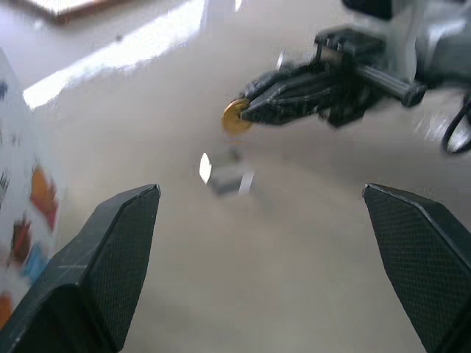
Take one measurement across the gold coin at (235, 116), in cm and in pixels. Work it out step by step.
True size ≈ 2.2 cm
Edge pixels: (234, 100), (237, 134)
Apparent size = sqrt((237 - 234)^2 + (134 - 100)^2) = 34 px
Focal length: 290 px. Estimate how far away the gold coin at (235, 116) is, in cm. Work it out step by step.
Distance = focal length * true size / apparent size = 290 * 2.2 / 34 = 18.8 cm
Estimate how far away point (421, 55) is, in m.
0.192
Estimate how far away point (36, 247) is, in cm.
14.1
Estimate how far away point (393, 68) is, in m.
0.184
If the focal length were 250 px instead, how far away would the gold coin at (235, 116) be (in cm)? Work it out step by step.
Distance = focal length * true size / apparent size = 250 * 2.2 / 34 = 16.2 cm
